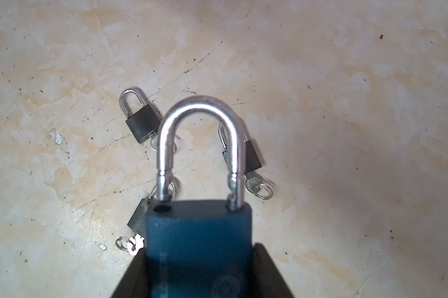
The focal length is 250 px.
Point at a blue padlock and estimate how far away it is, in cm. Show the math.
Location: (199, 248)
Edges: (153, 207), (250, 207)
Span in the image = 250 − 153 = 97 px
Actual span ≈ 3.4 cm
Distance from the camera = focal length × actual span / span in the image = 250 × 3.4 / 97 = 8.8 cm
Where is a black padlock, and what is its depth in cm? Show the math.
Location: (144, 122)
Edges: (126, 121), (149, 105)
Span in the image = √((149 − 126)² + (121 − 105)²) = 28 px
Actual span ≈ 3.0 cm
Distance from the camera = focal length × actual span / span in the image = 250 × 3.0 / 28 = 26.8 cm
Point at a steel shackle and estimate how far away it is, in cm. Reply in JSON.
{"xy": [199, 103], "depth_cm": 8.7}
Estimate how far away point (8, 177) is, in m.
0.289
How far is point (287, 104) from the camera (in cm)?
27.1
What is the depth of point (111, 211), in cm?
26.8
